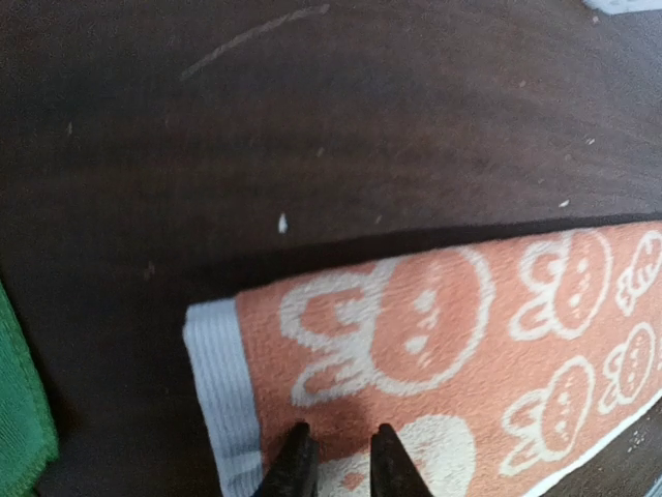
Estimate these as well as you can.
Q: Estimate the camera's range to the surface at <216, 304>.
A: 8.1 cm
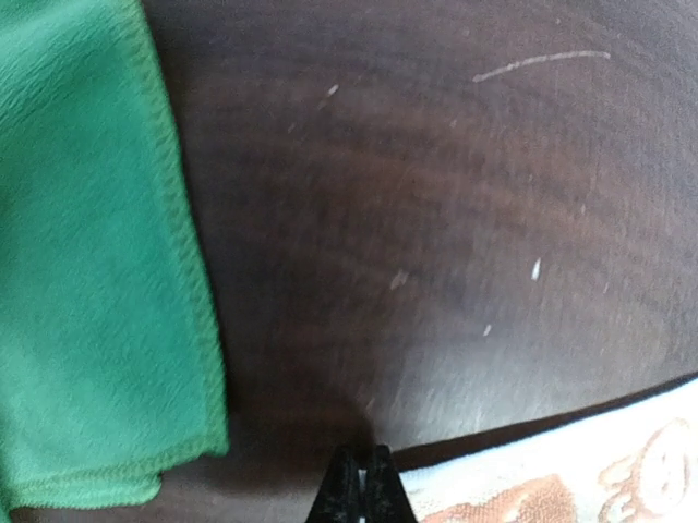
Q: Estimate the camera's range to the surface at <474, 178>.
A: 8.8 cm
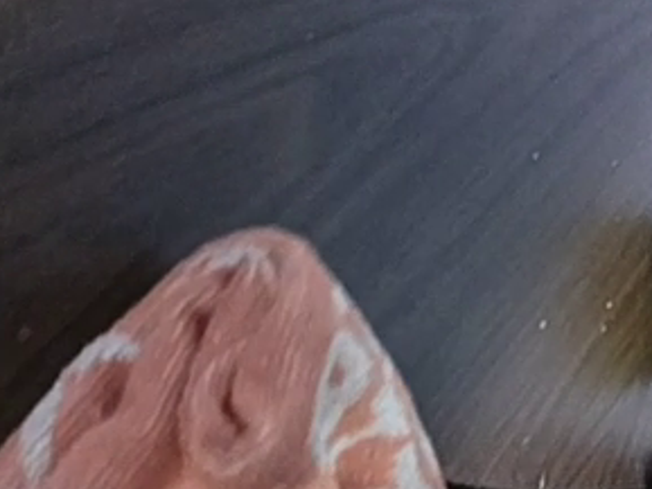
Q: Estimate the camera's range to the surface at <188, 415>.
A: 12.3 cm
